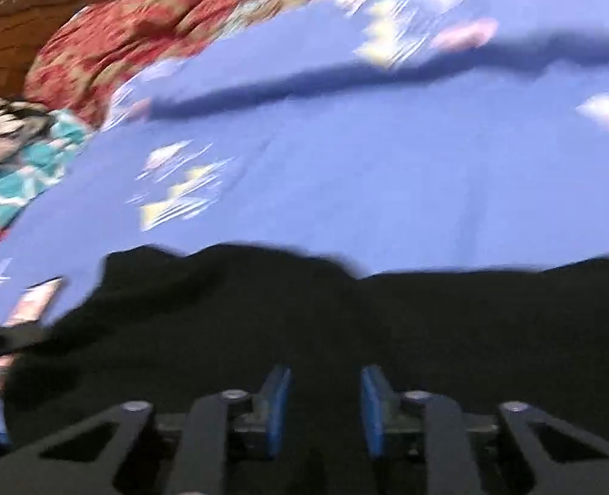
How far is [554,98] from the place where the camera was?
391mm

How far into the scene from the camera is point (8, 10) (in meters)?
0.930

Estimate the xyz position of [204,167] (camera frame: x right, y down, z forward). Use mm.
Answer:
(-114, -91, 502)

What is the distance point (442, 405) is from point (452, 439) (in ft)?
0.051

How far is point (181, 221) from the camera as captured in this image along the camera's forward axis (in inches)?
16.33

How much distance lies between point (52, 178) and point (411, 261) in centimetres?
70.7

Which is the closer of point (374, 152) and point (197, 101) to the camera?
point (374, 152)

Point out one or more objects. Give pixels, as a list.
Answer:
- pants (515, 328)

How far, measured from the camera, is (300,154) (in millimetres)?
450

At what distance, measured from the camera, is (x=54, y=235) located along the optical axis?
507 mm

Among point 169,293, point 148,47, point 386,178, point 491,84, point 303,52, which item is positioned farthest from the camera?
point 148,47

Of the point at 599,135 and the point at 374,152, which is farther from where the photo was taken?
the point at 374,152

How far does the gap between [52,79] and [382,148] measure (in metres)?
0.843

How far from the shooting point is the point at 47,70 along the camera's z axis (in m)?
0.896

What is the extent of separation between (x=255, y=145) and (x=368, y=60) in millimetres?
186

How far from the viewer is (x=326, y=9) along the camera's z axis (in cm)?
61.5

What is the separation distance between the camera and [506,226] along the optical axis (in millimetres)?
278

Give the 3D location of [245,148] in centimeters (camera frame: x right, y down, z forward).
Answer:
(-6.8, -11.3, 50.8)
